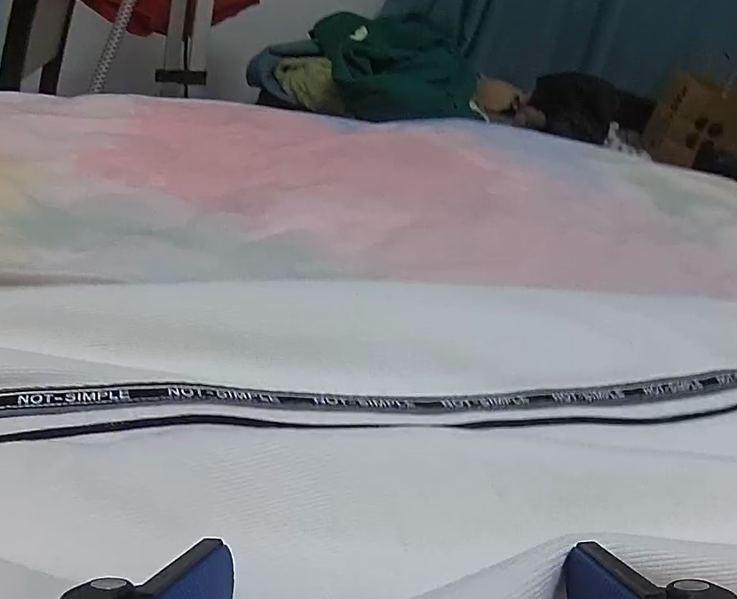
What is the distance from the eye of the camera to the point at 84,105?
0.59 m

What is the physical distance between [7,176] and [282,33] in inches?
61.12

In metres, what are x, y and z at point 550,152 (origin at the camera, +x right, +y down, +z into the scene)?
(0.215, -0.180, 0.765)

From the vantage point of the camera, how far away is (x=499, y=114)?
1699 millimetres

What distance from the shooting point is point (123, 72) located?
164.3 centimetres

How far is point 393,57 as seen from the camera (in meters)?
1.50

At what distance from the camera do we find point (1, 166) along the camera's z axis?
453 millimetres

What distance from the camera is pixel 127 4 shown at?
3.959ft

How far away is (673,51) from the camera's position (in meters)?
1.92

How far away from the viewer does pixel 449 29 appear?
1.82 meters

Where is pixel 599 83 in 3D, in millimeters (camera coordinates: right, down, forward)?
(577, -565, 1569)

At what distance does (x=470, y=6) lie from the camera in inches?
71.43

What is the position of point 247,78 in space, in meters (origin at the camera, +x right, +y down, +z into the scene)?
(-0.325, -0.598, 1.703)
